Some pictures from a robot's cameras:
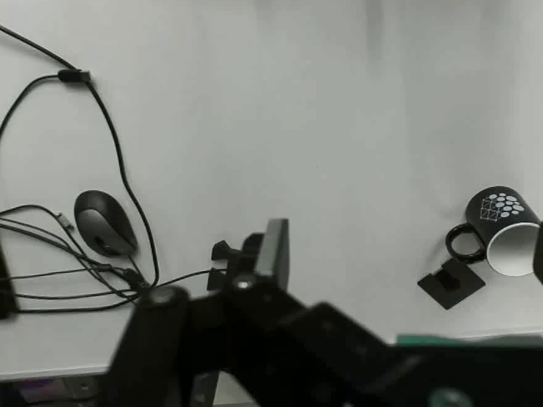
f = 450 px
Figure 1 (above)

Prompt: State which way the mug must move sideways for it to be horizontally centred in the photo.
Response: Left

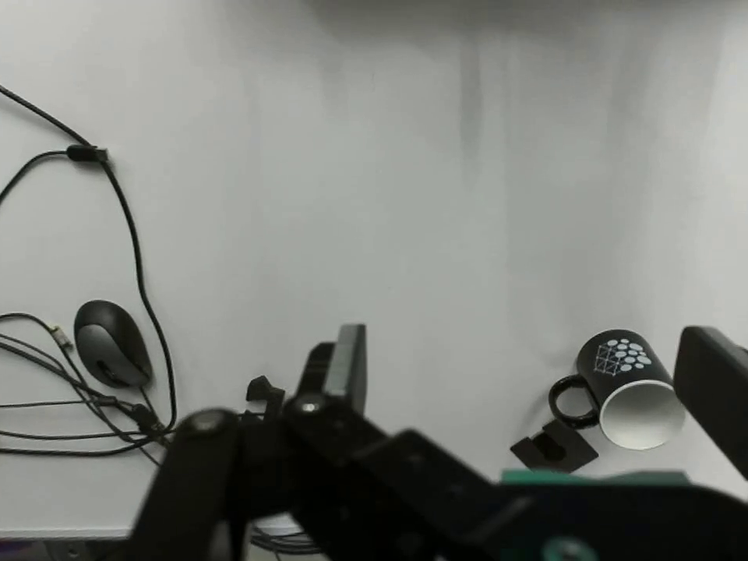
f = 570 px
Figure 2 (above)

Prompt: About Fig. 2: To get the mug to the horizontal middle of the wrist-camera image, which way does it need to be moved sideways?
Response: Left

